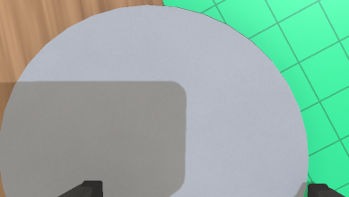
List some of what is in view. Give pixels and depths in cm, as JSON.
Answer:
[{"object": "coaster", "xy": [160, 146], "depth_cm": 16.7}]

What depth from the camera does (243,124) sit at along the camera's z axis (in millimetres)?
163

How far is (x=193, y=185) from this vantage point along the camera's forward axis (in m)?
0.168

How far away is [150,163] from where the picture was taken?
0.552ft

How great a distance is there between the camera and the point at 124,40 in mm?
162

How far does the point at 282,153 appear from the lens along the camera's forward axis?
16.4cm

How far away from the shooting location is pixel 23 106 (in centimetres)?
16.9

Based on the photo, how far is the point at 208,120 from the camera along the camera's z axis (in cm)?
16.4

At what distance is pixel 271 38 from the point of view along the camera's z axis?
16.2 cm
